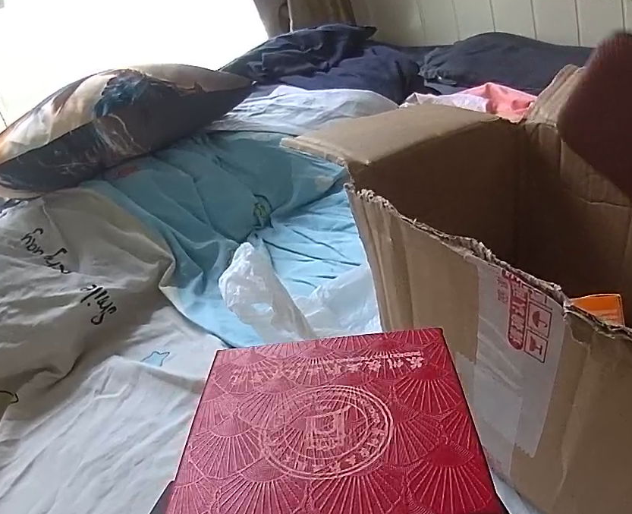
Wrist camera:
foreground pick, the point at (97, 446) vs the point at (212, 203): The point at (97, 446)
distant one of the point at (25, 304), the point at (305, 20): The point at (305, 20)
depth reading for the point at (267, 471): 88 millimetres
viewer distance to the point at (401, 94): 736 millimetres
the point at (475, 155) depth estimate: 308 millimetres
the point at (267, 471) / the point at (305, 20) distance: 1547 millimetres
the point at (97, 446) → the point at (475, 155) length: 381 millimetres
